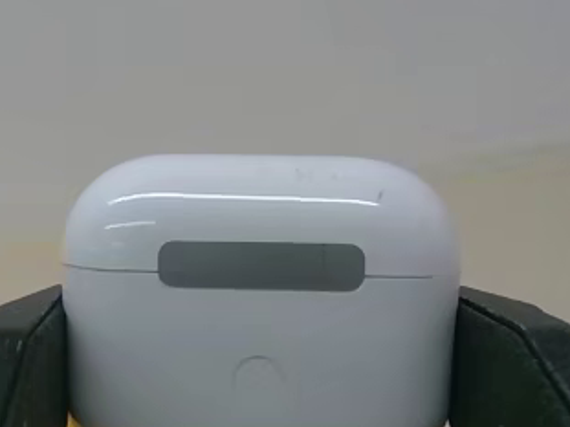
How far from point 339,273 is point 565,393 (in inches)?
1.07

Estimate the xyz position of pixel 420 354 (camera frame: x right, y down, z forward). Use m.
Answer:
(0.016, 0.017, 0.088)

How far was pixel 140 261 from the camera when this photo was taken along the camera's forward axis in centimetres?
8.5

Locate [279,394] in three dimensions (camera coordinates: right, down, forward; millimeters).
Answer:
(-1, 22, 86)

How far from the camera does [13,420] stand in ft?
0.209

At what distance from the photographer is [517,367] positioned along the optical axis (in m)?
0.078

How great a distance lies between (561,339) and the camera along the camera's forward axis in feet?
0.259

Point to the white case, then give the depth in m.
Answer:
[261, 321], 0.086 m

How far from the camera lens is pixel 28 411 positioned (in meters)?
0.070

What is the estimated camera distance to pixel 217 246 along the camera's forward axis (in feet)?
0.279

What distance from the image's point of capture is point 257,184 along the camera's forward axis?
0.288 ft

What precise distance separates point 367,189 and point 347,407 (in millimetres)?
26

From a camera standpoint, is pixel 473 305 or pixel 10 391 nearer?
pixel 10 391

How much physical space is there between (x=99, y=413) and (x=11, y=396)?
0.022 metres

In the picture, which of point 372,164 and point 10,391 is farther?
point 372,164

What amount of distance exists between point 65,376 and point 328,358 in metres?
0.033

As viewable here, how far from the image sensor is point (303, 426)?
87 millimetres
